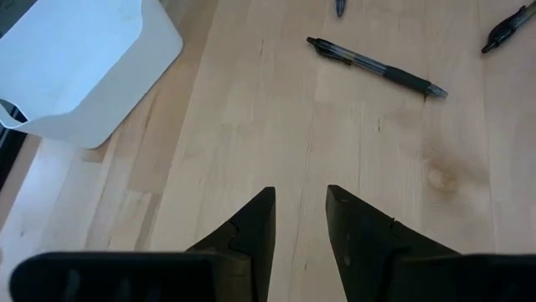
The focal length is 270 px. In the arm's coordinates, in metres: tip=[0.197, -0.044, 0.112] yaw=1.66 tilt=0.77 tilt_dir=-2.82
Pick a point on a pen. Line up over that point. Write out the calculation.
Pen: at (328, 49)
Spot straight below the gripper: (316, 234)
Offset right in the image ≈ 0.024 m
Offset up in the image ≈ 0.177 m
Image right, in the arm's axes = (cos(yaw), sin(yaw)) = (cos(1.66), sin(1.66)) = (-0.089, 0.996)
Image up, in the arm's axes = (-sin(yaw), cos(yaw)) = (-0.996, -0.089)
Move = offset right × image right + offset up × image up = 0.024 × (-0.089, 0.996) + 0.177 × (-0.996, -0.089) = (-0.178, 0.008) m
Target = tip + move = (0.197, -0.044) + (-0.178, 0.008) = (0.019, -0.036) m
Length of the move = √((-0.178)² + 0.008²) = 0.178 m
Lined up before moving (within 0.02 m)? 0.178 ≥ 0.02, so no
